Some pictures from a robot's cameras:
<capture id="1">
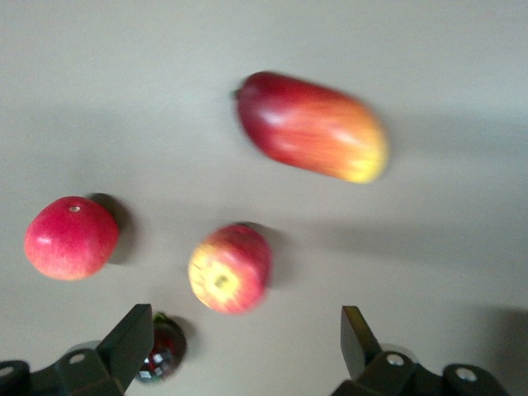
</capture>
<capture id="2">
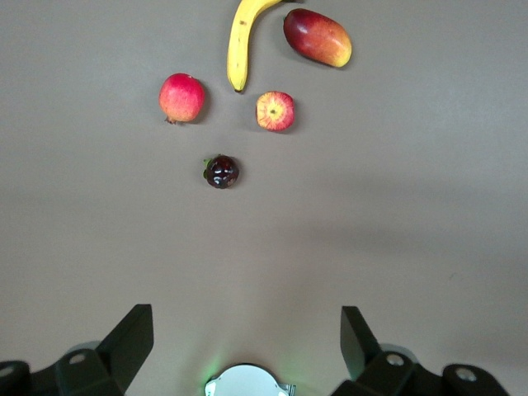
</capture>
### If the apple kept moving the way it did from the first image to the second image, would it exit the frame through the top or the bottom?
the top

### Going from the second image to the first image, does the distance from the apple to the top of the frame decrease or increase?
increase

